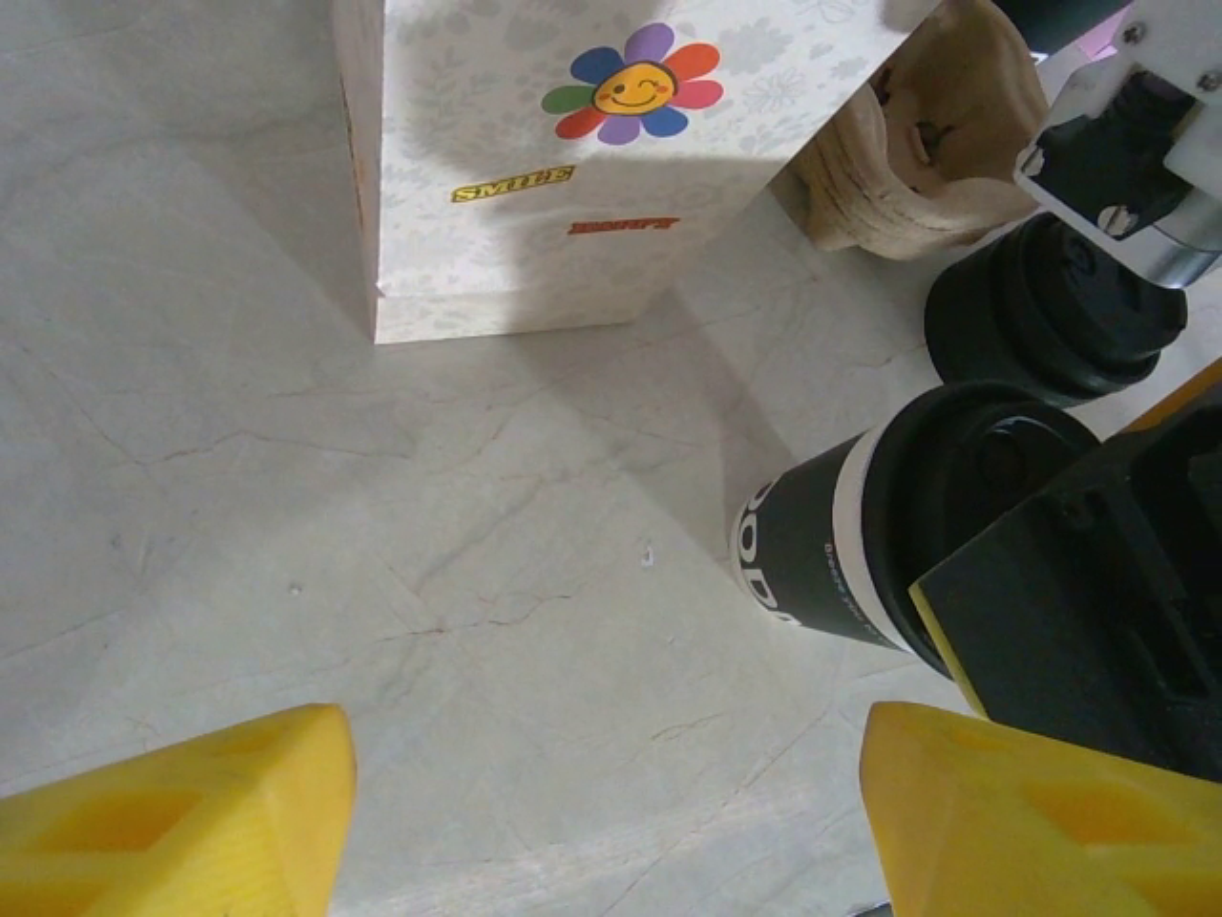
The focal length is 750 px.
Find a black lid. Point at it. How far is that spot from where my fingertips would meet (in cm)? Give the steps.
Where the fingertips would meet: pixel (606, 744), depth: about 9.3 cm
Black lid: pixel (969, 449), depth: about 20.4 cm
Forward = object depth - fingertip depth = 20.4 - 9.3 = 11.1 cm
Right of the fingertips: about 10.0 cm
Down from the fingertips: about -3.8 cm
Distance = sqrt(forward^2 + right^2 + down^2) = sqrt(11.1^2 + 10.0^2 + (-3.8)^2) = 15.4 cm
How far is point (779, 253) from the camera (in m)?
0.359
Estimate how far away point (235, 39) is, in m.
0.298
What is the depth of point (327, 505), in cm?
27.8
